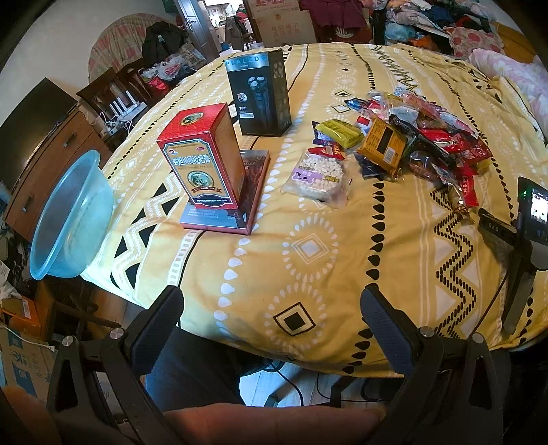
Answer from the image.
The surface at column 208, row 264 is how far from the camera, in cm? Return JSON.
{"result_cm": 27.2}
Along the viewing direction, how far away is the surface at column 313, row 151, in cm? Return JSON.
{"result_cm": 36.5}
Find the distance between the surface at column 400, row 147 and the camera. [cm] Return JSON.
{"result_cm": 28.7}
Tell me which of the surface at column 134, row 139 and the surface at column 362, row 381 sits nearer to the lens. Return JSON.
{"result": "surface at column 362, row 381"}
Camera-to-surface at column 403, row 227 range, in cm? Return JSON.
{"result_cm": 25.1}
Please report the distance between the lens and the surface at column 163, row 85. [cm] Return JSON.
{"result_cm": 137.0}
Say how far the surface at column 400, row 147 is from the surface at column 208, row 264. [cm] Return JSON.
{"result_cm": 35.3}
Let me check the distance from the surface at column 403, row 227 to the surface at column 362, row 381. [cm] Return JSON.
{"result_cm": 57.8}
